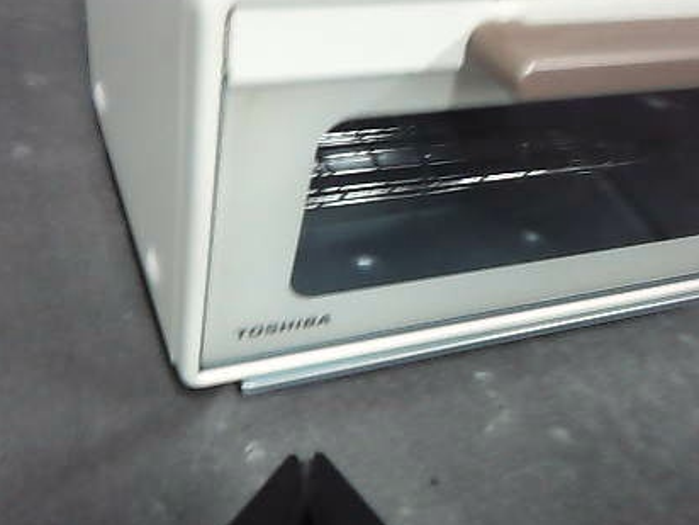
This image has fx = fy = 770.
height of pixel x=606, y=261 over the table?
It's 60 mm up.
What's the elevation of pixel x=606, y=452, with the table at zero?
Its height is 0 mm.
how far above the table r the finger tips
The tips are 185 mm up.
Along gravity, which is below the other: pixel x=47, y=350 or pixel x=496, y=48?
It's pixel x=47, y=350.
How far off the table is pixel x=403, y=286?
It's 66 mm up.
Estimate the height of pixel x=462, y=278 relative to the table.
It's 65 mm up.
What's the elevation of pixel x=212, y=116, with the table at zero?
It's 164 mm up.
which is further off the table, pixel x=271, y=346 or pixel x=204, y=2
Pixel x=204, y=2 is higher.
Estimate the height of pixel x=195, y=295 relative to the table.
Its height is 83 mm.
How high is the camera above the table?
The camera is at 294 mm.
